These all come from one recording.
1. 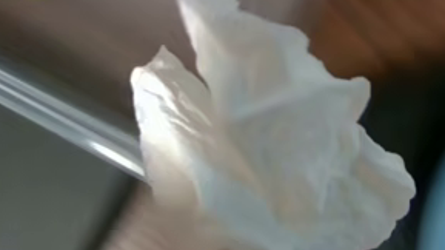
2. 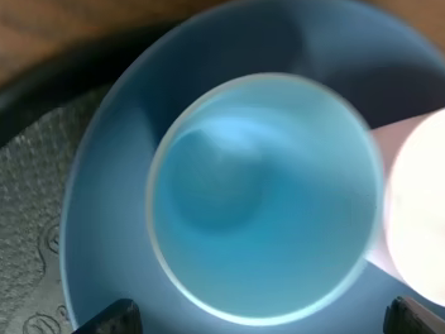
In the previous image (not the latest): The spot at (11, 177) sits 266 mm from the camera.
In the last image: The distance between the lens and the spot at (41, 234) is 189 mm.
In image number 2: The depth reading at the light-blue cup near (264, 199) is 197 mm.
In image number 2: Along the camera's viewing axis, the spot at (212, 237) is 195 mm out.
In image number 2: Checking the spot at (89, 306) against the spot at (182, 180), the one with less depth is the spot at (89, 306).
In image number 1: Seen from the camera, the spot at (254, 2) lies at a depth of 273 mm.
